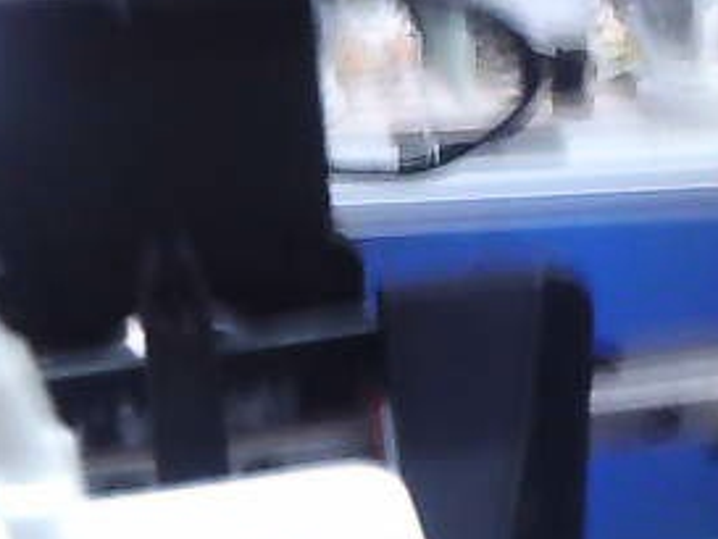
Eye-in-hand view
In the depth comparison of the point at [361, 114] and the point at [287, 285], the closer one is the point at [287, 285].
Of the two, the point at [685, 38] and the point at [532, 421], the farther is the point at [685, 38].
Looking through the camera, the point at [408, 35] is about 2.47 m away.
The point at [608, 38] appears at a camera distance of 2.51 m.
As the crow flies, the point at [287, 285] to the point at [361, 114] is 2.14 m.
